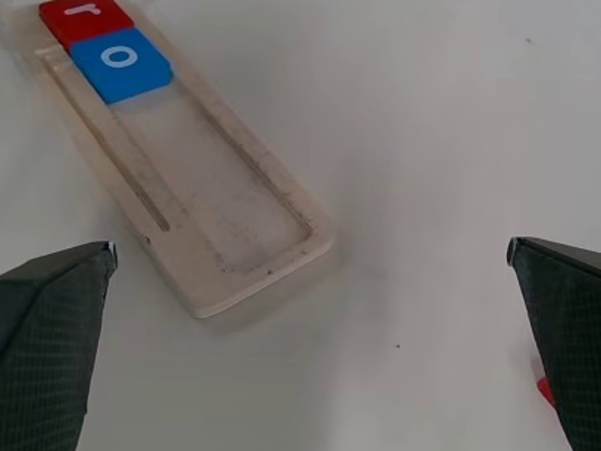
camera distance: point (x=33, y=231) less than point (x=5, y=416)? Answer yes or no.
no
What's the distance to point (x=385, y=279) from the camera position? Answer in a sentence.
Along the camera's viewing axis, point (x=385, y=279) is 20.9 cm out.
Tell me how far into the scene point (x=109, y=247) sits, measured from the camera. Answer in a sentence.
Point (x=109, y=247) appears at a camera distance of 10.2 cm.
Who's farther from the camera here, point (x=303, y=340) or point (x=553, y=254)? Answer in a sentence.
Checking point (x=303, y=340) against point (x=553, y=254), the farther from the camera turns out to be point (x=303, y=340).
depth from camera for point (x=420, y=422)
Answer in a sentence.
The range from the camera to point (x=420, y=422) is 17.5 cm.
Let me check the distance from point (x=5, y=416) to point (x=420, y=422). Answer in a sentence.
Between point (x=5, y=416) and point (x=420, y=422), the distance is 13.8 cm.
